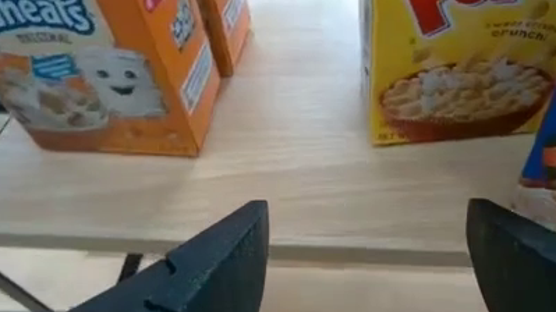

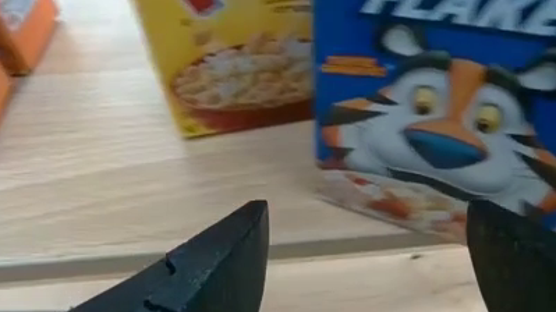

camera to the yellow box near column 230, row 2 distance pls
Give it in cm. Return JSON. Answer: {"result_cm": 13.6}
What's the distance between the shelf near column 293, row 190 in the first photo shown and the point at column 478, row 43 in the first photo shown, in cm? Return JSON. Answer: {"result_cm": 8.5}
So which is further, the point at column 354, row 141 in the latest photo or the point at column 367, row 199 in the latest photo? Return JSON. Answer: {"result": "point at column 367, row 199 in the latest photo"}
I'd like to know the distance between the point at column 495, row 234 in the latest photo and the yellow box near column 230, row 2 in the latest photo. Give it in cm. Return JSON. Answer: {"result_cm": 9.8}
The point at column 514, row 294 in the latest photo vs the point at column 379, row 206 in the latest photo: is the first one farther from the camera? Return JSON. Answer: {"result": false}
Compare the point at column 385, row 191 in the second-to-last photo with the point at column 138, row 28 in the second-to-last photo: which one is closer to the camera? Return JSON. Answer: {"result": "point at column 138, row 28 in the second-to-last photo"}
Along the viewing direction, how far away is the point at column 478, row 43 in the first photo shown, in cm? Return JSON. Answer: {"result_cm": 14.3}
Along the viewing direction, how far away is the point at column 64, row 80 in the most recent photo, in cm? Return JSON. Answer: {"result_cm": 20.3}
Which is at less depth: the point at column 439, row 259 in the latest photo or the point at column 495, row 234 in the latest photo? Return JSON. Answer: {"result": "point at column 495, row 234 in the latest photo"}
